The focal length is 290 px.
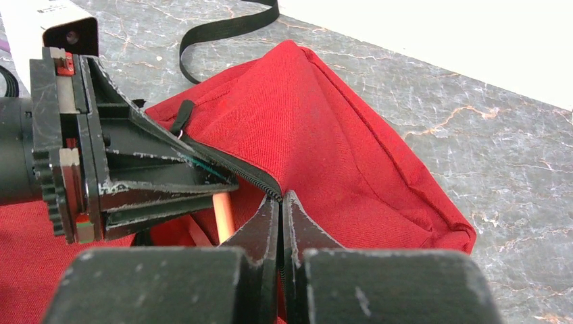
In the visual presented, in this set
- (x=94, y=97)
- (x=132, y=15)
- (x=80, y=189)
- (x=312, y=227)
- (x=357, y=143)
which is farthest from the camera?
(x=132, y=15)

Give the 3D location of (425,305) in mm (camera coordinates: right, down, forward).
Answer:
(15, 15, 30)

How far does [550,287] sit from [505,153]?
0.595ft

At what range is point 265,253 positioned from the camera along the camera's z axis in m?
0.07

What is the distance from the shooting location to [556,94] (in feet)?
1.53

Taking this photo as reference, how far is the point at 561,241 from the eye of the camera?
1.279 ft

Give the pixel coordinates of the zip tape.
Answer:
[230, 169]

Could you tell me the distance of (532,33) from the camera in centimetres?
45.7

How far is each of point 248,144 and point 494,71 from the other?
0.48m

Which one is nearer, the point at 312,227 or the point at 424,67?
the point at 312,227

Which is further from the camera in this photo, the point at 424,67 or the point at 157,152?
the point at 424,67

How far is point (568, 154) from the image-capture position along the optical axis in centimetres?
43.7

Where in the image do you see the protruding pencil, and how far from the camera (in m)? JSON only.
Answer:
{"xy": [223, 216], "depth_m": 0.190}

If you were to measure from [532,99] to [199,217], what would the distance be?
539mm

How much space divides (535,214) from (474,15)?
0.32 meters

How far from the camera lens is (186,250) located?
3.5 centimetres

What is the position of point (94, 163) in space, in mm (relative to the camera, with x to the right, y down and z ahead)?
(-92, 0, 140)

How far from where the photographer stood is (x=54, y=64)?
0.16 m

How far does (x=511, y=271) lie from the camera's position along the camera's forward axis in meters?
0.37
